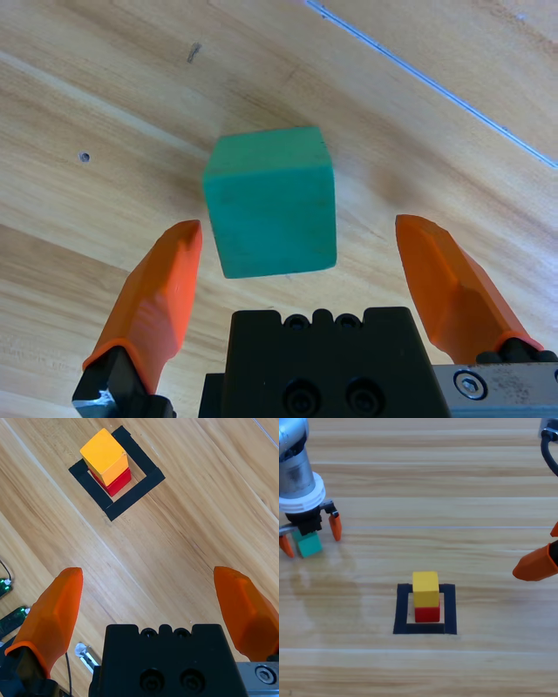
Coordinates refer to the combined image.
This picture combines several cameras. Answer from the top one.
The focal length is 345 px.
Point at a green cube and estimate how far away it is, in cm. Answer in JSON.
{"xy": [271, 200], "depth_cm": 10.6}
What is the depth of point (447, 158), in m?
0.142
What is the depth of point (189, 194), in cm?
15.0
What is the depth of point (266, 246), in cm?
11.5
